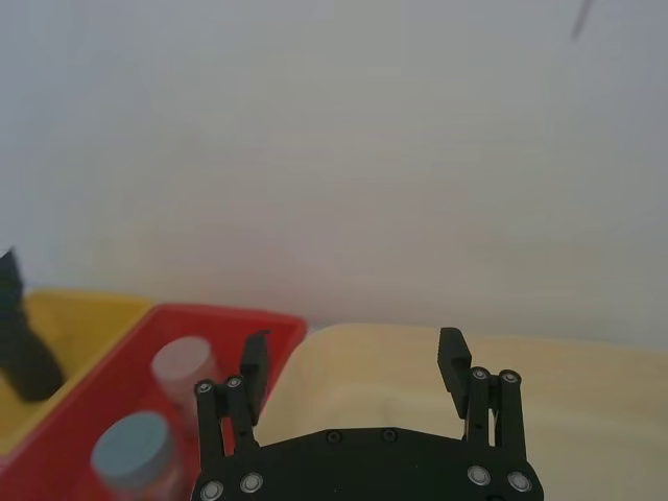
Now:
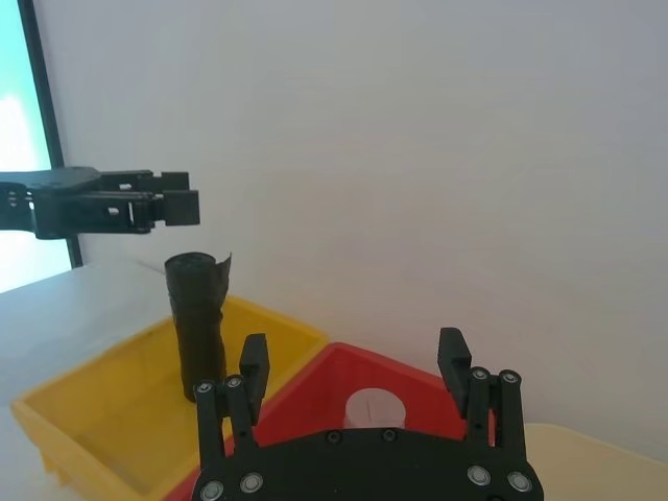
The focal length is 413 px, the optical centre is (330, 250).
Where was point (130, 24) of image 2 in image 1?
out of view
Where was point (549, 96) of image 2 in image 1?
[240, 41]
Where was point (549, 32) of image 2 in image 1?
out of view
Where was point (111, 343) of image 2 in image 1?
out of view
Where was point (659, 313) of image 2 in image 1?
[390, 218]
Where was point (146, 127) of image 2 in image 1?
out of view
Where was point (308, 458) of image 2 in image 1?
on the gripper
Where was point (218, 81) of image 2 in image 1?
out of view
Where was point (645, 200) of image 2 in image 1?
[344, 124]
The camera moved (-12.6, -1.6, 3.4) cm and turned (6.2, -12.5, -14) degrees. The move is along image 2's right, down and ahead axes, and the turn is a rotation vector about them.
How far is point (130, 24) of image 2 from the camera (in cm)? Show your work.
In image 1: out of view, so can't triangulate
Depth ≈ 54.5 cm
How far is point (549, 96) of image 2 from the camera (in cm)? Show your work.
In image 1: (240, 41)
Lens distortion: small
Without the rotation = (240, 41) rotated by (-6.2, 12.5, 14) degrees = (377, 92)
Shift in x = 377 - 549 = -172 px
Pixels from centre = 377 - 330 = 47 px
Depth = (focal length * move right - pixels from centre * move ahead) / shift = (413 * (-12.6) - 47 * 3.4) / (-172) = (-5203.8 - 159.8) / (-172) = -5363.6 / (-172) = 31.2 cm
